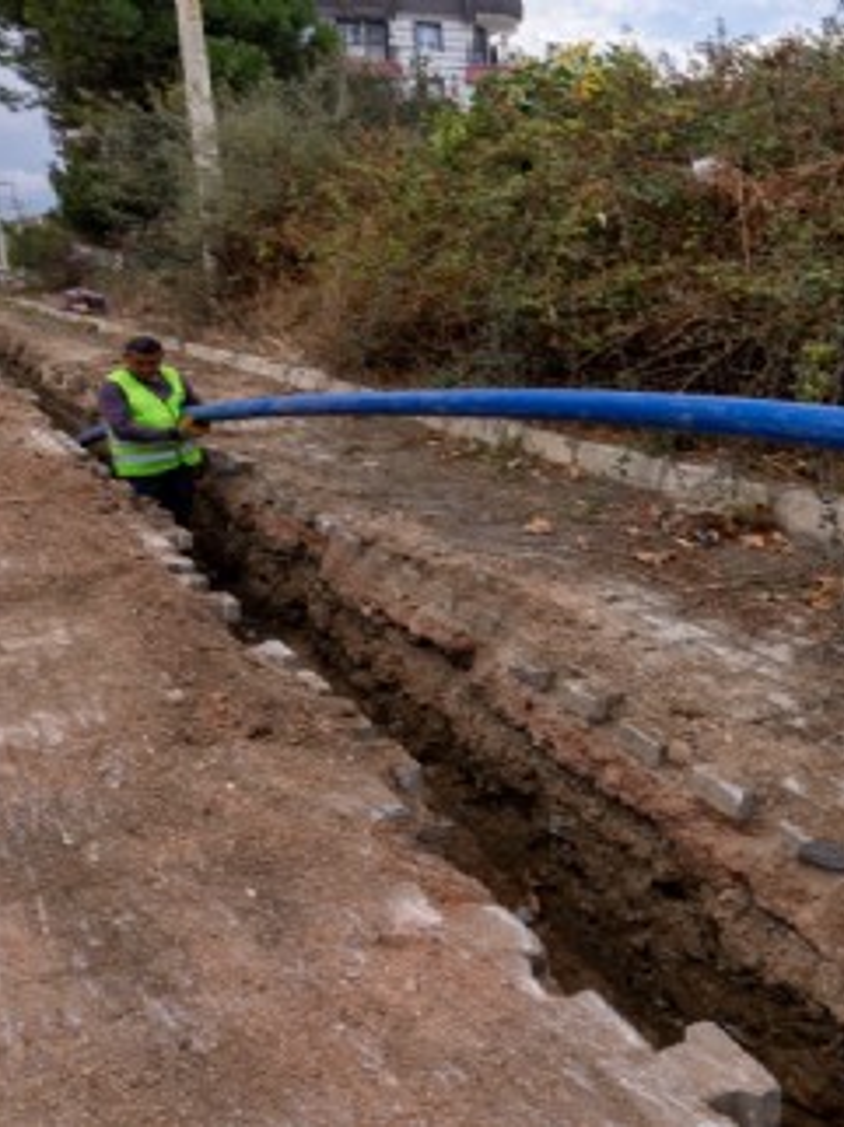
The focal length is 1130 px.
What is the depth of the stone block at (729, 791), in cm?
337.2
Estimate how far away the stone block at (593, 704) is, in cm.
400.8
